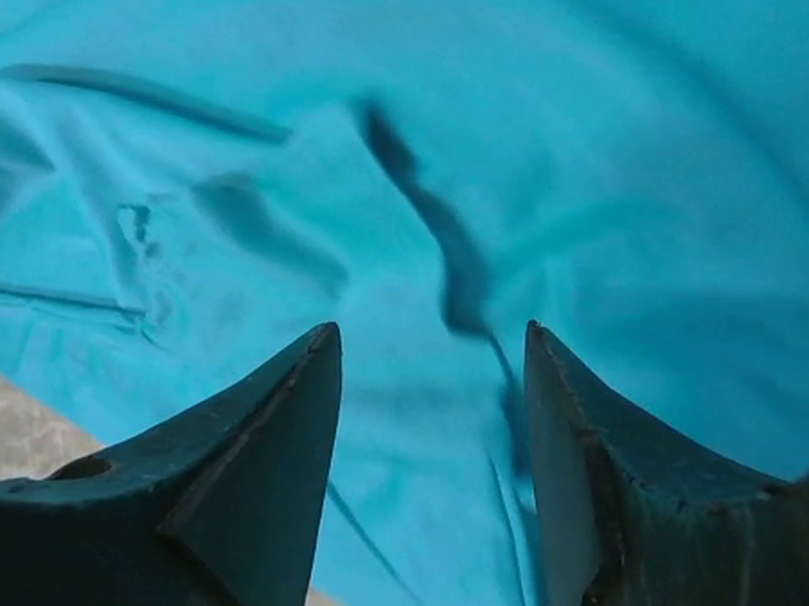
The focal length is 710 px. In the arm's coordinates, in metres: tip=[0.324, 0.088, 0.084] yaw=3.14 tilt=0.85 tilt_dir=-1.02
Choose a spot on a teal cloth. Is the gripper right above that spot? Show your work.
Teal cloth: pixel (423, 87)
Where the gripper would land: (551, 284)
Gap right in the image ≈ -0.045 m
Gap up in the image ≈ 0.057 m
Image right, in the arm's axes = (cos(yaw), sin(yaw)) = (cos(3.14), sin(3.14)) = (-1.000, 0.002)
Image up, in the arm's axes = (-sin(yaw), cos(yaw)) = (-0.002, -1.000)
Move = gap right × image right + gap up × image up = -0.045 × (-1.000, 0.002) + 0.057 × (-0.002, -1.000) = (0.045, -0.057) m
Target = tip + move = (0.324, 0.088) + (0.045, -0.057) = (0.369, 0.031) m
Length of the move = √(0.045² + (-0.057)²) = 0.073 m
Lined up (within 0.02 m)? 0.073 ≥ 0.02, so no
